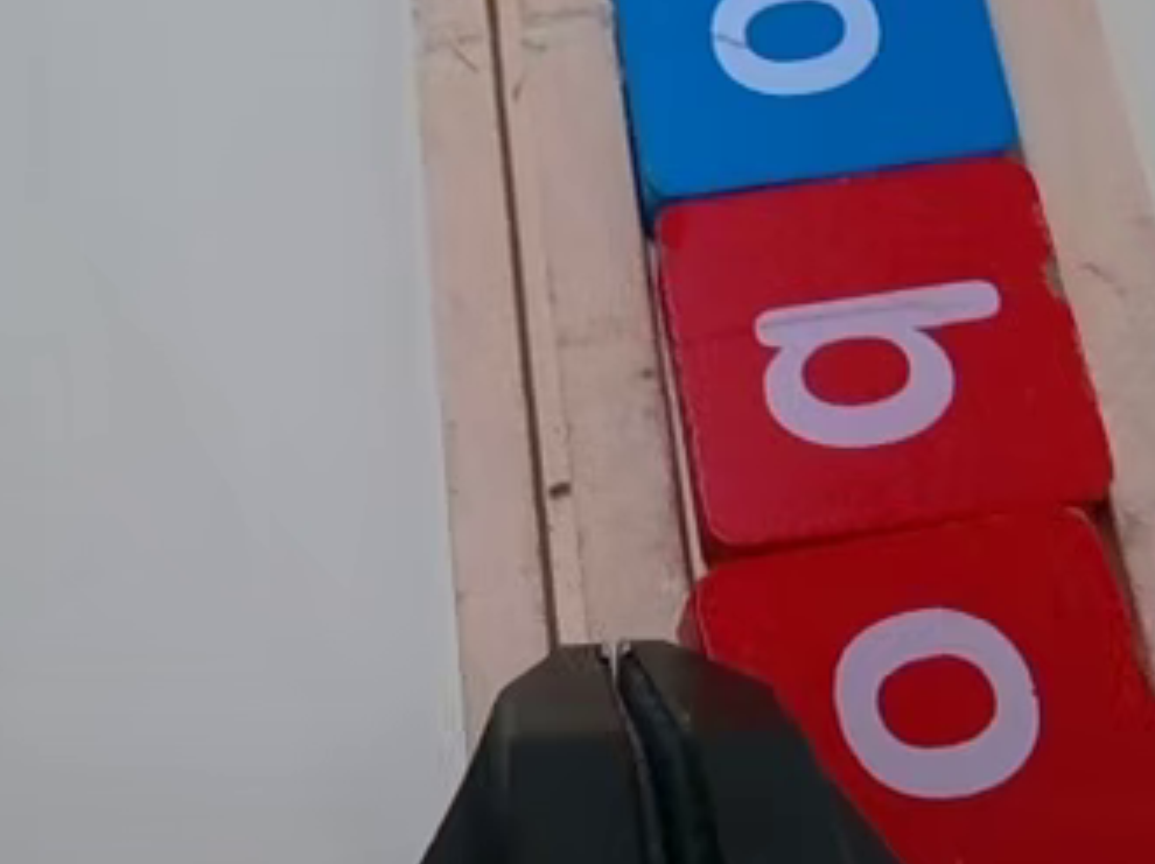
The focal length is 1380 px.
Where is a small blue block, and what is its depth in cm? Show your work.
Pixel: (799, 22)
Edges: (624, 61), (984, 5)
Span in the image = sqrt((984 - 624)**2 + (61 - 5)**2) = 364 px
Actual span ~ 3.1 cm
Depth = focal length * actual span / span in the image = 1380 * 3.1 / 364 = 11.8 cm
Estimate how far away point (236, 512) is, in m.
0.13
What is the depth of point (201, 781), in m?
0.12
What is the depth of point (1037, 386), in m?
0.10
